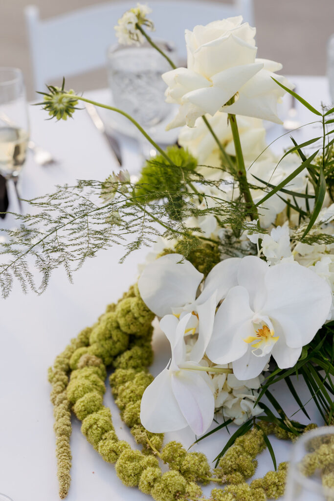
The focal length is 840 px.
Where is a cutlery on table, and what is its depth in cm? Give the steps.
Location: (103, 132)
Opposite edges: (86, 102), (121, 166)
Apparent size = sqrt((121 - 86)**2 + (166 - 102)**2) = 73 px
True size ~ 9.2 cm
Distance = focal length * true size / apparent size = 840 * 9.2 / 73 = 105.9 cm
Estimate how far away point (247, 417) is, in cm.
61.3
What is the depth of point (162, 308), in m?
0.638
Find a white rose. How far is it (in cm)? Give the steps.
Location: (223, 75)
Opposite edges: (163, 78), (285, 79)
Apparent size = sqrt((285 - 163)**2 + (79 - 78)**2) = 122 px
True size ~ 8.6 cm
Distance = focal length * true size / apparent size = 840 * 8.6 / 122 = 59.2 cm
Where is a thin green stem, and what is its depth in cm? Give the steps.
Location: (128, 118)
Opposite edges: (64, 92), (173, 164)
Apparent size = sqrt((173 - 64)**2 + (164 - 92)**2) = 131 px
True size ~ 10.1 cm
Distance = focal length * true size / apparent size = 840 * 10.1 / 131 = 64.8 cm
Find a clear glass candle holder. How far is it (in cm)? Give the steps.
Location: (140, 81)
Opposite edges: (133, 45), (148, 130)
Apparent size = sqrt((148 - 133)**2 + (130 - 45)**2) = 86 px
True size ~ 10.2 cm
Distance = focal length * true size / apparent size = 840 * 10.2 / 86 = 99.6 cm
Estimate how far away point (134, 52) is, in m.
1.018
